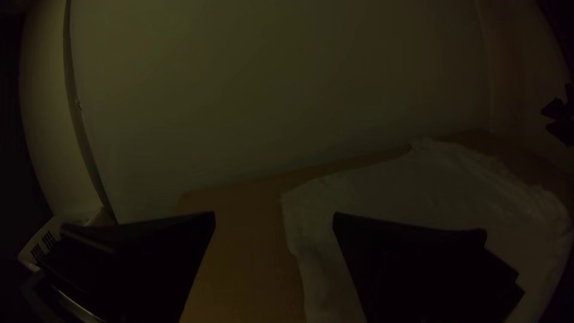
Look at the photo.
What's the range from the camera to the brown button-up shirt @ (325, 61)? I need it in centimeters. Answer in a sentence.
I'd need a view that shows the brown button-up shirt, and this one doesn't.
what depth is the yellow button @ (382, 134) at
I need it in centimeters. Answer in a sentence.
This image doesn't seem to have a yellow button in it.
